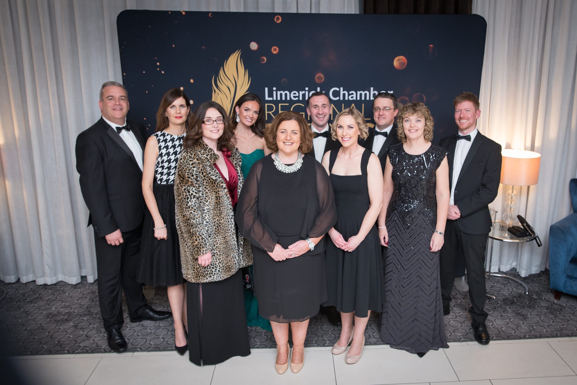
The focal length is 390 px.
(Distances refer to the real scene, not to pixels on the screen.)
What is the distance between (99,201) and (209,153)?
38.9 inches

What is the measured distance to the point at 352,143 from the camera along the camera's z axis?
2.55 meters

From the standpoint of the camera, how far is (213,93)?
3713mm

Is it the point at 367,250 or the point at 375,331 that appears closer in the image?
the point at 367,250

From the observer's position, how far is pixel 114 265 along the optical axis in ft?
9.79

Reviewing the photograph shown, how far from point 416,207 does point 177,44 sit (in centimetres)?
260

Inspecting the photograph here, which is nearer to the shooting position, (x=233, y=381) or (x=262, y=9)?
(x=233, y=381)

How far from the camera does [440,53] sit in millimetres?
3705

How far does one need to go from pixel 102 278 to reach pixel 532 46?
4532 millimetres

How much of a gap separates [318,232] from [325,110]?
1.17m

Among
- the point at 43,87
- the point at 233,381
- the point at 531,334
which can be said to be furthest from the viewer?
the point at 43,87

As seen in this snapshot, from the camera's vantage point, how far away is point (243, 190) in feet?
8.01

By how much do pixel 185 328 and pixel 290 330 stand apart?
2.87 feet

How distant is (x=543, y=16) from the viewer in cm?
388

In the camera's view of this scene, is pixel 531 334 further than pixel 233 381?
Yes

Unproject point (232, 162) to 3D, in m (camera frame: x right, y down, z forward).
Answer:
(-0.38, -0.20, 2.64)

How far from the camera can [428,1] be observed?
3.77m

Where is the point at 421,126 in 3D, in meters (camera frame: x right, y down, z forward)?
(0.89, -0.45, 2.60)

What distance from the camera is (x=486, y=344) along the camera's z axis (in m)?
2.96

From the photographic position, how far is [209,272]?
2.51m

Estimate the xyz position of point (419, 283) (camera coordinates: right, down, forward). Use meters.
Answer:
(0.94, 0.65, 2.76)

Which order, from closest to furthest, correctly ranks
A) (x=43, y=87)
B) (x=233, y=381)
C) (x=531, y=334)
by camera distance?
(x=233, y=381), (x=531, y=334), (x=43, y=87)

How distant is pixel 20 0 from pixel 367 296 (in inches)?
159
